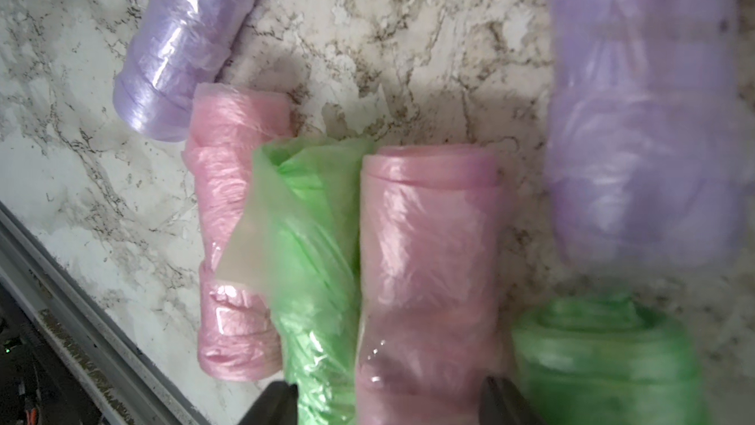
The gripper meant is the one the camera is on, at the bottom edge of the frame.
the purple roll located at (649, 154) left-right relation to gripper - Right.
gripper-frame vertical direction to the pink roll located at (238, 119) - Up.
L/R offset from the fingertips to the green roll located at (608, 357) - 5 cm to the right.
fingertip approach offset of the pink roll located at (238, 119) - 7 cm.
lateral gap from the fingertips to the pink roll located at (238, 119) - 5 cm to the left.
